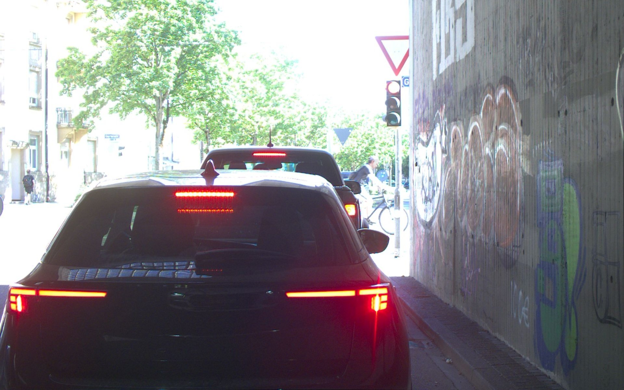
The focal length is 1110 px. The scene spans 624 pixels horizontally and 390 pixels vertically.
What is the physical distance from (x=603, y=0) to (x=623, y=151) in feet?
3.25

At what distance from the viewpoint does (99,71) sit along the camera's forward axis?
2195 inches

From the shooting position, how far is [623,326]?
6.24 metres

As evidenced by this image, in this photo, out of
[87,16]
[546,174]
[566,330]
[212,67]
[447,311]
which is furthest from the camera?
[87,16]

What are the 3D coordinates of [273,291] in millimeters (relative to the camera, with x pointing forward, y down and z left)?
(4359, 390, 142)

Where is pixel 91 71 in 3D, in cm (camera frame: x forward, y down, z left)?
(5709, -606, 1118)

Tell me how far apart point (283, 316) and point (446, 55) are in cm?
930

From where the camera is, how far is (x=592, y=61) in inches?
270

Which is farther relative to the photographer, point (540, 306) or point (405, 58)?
point (405, 58)

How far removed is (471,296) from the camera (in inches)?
452

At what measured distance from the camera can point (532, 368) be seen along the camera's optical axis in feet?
27.2

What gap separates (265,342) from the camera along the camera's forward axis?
433 cm

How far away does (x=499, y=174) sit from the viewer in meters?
9.89

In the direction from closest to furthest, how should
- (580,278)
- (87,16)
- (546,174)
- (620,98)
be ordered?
1. (620,98)
2. (580,278)
3. (546,174)
4. (87,16)

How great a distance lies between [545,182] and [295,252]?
4.04m

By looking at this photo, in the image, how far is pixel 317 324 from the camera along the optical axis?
169 inches

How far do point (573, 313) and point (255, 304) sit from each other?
354 centimetres

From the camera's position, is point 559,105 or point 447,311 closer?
point 559,105

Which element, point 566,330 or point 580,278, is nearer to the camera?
point 580,278

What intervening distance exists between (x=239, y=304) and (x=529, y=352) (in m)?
4.84

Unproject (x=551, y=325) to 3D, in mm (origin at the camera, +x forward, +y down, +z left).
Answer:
(7955, 952, -1726)

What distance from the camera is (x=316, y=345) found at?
4359 mm

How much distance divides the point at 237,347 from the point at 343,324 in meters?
0.42
